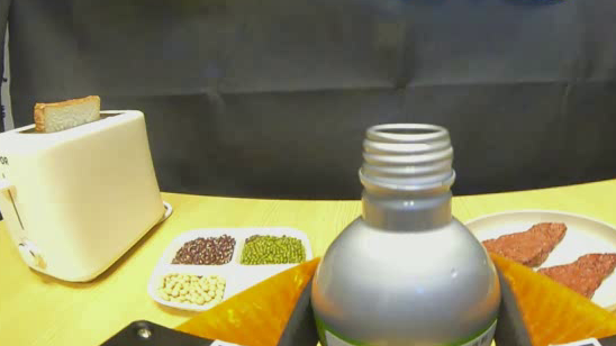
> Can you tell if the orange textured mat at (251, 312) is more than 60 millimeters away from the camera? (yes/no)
yes
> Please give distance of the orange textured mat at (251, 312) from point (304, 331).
around 18 millimeters
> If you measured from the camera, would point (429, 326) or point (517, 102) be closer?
point (429, 326)
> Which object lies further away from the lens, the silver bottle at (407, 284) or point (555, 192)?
point (555, 192)
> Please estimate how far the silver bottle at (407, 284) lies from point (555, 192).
around 510 millimeters
